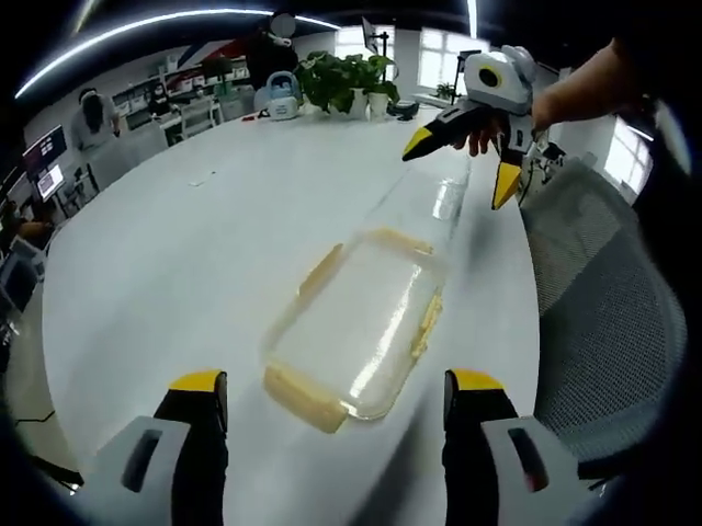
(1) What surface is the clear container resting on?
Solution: a white tabletop
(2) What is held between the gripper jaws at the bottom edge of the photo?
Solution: nothing
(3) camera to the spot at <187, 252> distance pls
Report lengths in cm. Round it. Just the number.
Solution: 25
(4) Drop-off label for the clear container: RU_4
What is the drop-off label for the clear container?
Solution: RU_4
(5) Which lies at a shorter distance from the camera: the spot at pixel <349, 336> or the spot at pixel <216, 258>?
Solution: spot at pixel <349, 336>
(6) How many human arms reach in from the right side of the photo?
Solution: One arm reaches in from the right.
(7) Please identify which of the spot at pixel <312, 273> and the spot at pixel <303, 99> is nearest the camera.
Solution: spot at pixel <312, 273>
